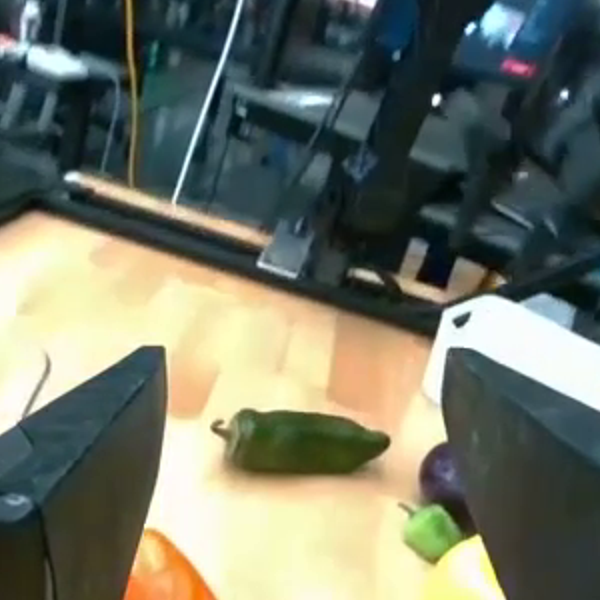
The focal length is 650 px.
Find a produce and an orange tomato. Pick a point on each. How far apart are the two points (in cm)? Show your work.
Produce: at (283, 441), depth ≈ 46.0 cm
Orange tomato: at (163, 571), depth ≈ 32.3 cm
Difference across the image ≈ 7.4 cm
Depth difference = 46.0 - 32.3 = 13.7 cm
Distance = √(difference across the image² + depth difference²) = √(7.4² + 13.7²) = 15.6 cm
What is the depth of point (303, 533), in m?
0.423
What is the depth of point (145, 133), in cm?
328.8
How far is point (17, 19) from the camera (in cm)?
216.7
